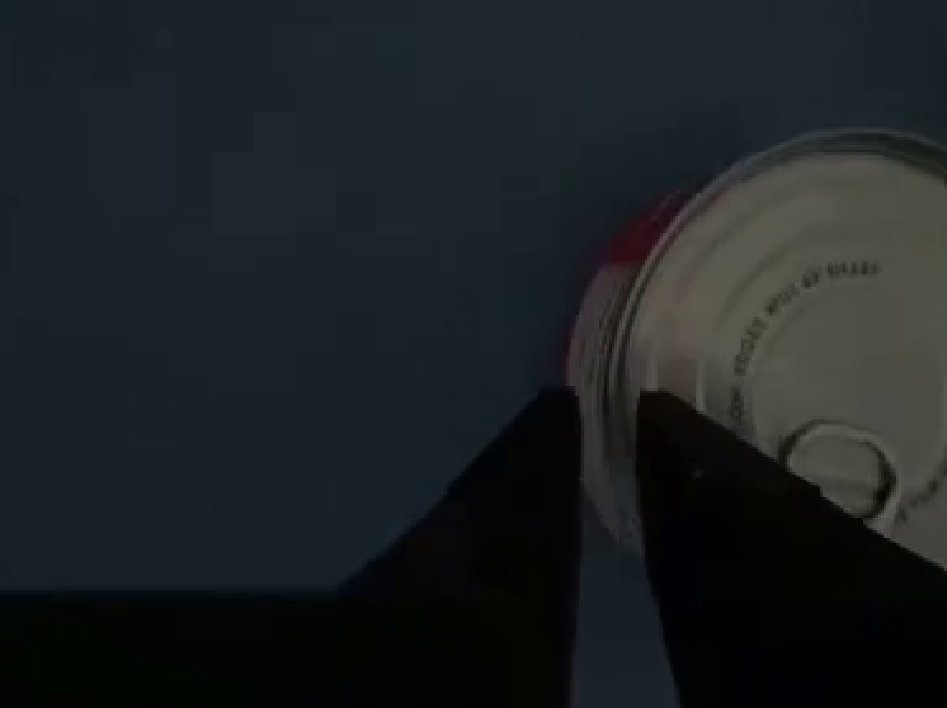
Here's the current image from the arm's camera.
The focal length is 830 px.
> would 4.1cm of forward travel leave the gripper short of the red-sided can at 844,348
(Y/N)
N
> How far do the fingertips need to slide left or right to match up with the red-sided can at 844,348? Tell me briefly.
3.6cm right or so.
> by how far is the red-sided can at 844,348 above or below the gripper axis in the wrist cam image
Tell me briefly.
Should be 0.4cm up.
